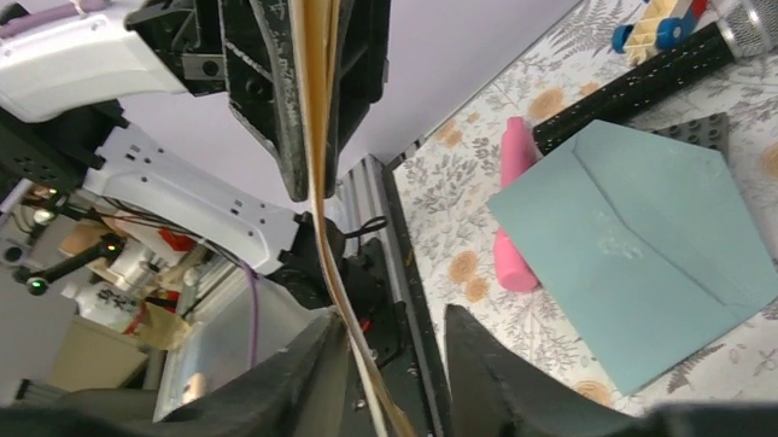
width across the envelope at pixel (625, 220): 16 centimetres.
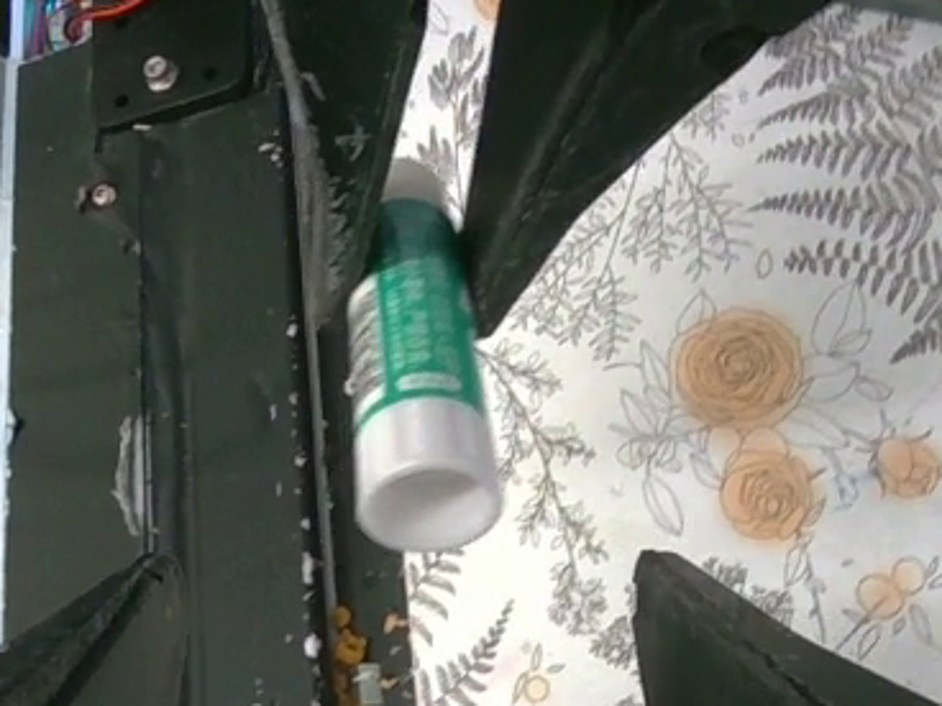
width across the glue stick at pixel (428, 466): 2 centimetres.
